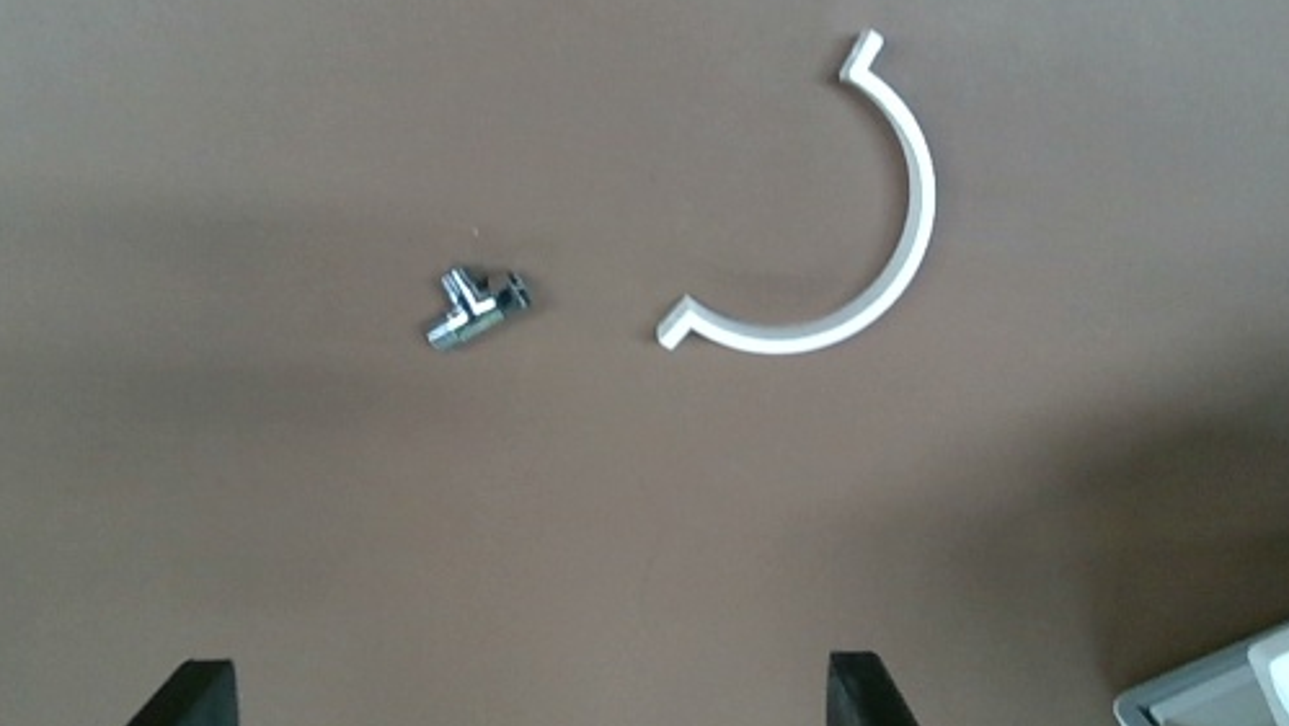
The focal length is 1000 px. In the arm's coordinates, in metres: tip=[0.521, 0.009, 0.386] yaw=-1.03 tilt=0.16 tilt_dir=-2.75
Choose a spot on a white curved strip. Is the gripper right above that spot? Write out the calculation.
White curved strip: at (688, 316)
Spot straight below the gripper: (599, 242)
Gap right in the image: about 0.048 m
Gap up in the image: about -0.038 m
Image right, in the arm's axes = (cos(yaw), sin(yaw)) = (cos(-1.03), sin(-1.03)) = (0.515, -0.857)
Image up, in the arm's axes = (-sin(yaw), cos(yaw)) = (0.857, 0.515)
Move = gap right * image right + gap up * image up = 0.048 * (0.515, -0.857) + (-0.038) * (0.857, 0.515) = (-0.008, -0.061) m
New position = tip + move = (0.521, 0.009) + (-0.008, -0.061) = (0.513, -0.052) m
Distance to move = sqrt((-0.008)^2 + (-0.061)^2) = 0.062 m
Lined up (within 0.02 m)? 0.062 >= 0.02, so no
